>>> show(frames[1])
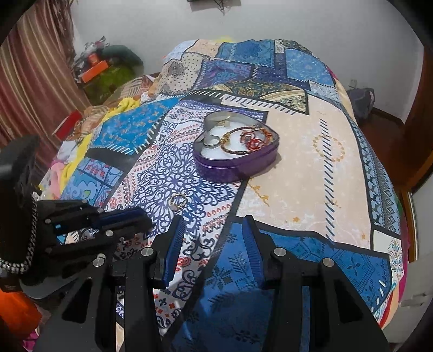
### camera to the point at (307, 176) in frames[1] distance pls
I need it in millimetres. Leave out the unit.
176

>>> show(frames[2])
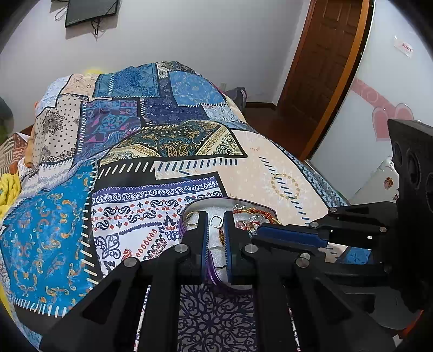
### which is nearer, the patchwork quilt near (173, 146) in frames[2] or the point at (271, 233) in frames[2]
point at (271, 233) in frames[2]

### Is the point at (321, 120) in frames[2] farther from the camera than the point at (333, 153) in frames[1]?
yep

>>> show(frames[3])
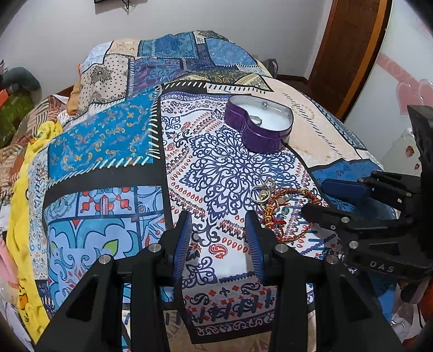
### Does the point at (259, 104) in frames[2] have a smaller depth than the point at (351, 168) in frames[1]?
nope

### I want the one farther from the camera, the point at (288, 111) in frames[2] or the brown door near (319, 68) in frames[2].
point at (288, 111) in frames[2]

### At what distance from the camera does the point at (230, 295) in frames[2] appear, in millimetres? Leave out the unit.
122

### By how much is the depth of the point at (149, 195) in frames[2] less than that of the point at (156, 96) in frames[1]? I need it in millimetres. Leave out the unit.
386

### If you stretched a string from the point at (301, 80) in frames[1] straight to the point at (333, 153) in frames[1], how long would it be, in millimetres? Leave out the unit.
436

